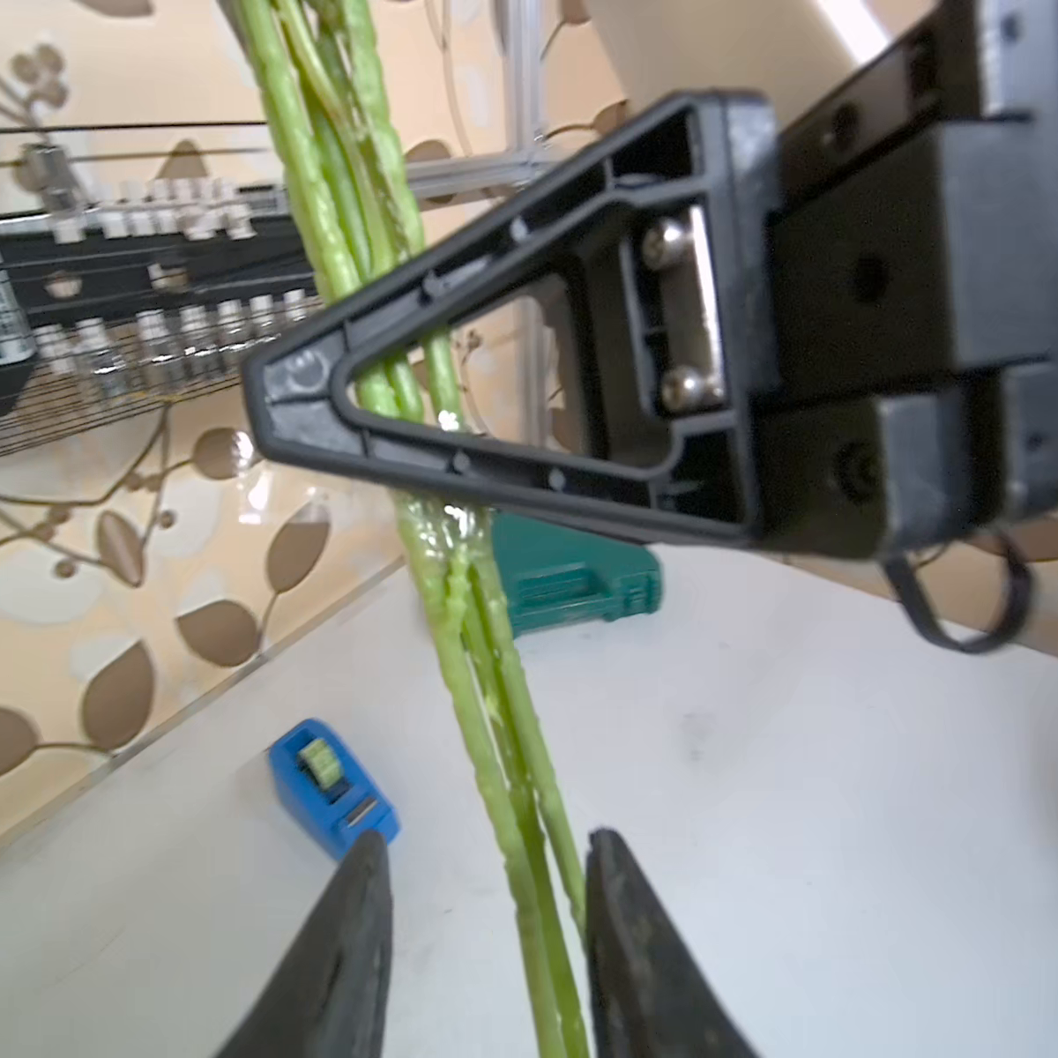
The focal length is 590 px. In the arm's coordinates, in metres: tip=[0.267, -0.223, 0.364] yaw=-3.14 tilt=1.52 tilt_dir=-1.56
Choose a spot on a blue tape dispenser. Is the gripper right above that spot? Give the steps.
Blue tape dispenser: pixel (325, 787)
Going straight down, the gripper lands: below the image
Gap right in the image ≈ -0.154 m
Gap up in the image ≈ 0.255 m
Image right, in the arm's axes = (cos(yaw), sin(yaw)) = (cos(-3.14), sin(-3.14)) = (-1.000, -0.002)
Image up, in the arm's axes = (-sin(yaw), cos(yaw)) = (0.002, -1.000)
Move = gap right × image right + gap up × image up = -0.154 × (-1.000, -0.002) + 0.255 × (0.002, -1.000) = (0.155, -0.255) m
Target = tip + move = (0.267, -0.223) + (0.155, -0.255) = (0.422, -0.478) m
Distance to move = √(0.155² + (-0.255)²) = 0.298 m
Lined up (within 0.02 m)? 0.298 ≥ 0.02, so no
